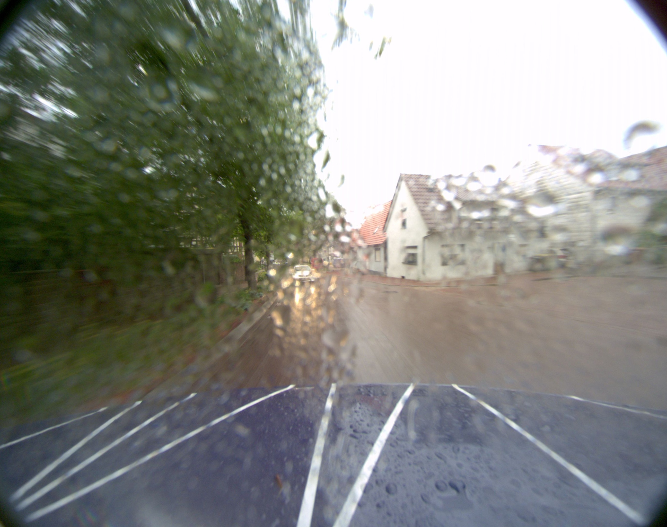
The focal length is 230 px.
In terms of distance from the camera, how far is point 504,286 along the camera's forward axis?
1197cm

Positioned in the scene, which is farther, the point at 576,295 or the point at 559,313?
the point at 576,295

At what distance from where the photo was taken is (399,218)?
55.1 feet

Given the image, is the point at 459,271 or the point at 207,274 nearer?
the point at 459,271

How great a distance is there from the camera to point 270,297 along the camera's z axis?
10.7m

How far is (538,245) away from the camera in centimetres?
1531

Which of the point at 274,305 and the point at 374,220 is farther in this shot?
the point at 374,220

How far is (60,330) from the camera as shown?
5233 millimetres

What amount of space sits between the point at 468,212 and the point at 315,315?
38.5 ft

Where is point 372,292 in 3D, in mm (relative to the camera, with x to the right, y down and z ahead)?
(1965, 1355, 12214)

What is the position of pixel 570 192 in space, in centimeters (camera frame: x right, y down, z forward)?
(1745, -543, 1736)

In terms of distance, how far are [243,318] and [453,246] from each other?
40.9 feet

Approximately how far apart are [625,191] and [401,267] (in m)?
16.2

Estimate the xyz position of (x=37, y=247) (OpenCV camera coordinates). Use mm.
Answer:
(-8692, -544, 6844)

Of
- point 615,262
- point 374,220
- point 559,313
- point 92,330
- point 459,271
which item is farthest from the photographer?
point 374,220

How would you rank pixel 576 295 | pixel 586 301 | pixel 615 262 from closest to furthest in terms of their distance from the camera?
1. pixel 586 301
2. pixel 576 295
3. pixel 615 262

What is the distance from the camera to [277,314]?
7993 millimetres

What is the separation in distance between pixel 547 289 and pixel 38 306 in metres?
16.7

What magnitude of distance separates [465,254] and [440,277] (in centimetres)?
215

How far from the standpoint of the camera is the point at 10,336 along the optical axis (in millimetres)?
4478

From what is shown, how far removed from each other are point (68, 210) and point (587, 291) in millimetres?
20066

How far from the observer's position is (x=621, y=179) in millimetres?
17328

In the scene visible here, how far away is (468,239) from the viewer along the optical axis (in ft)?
46.3
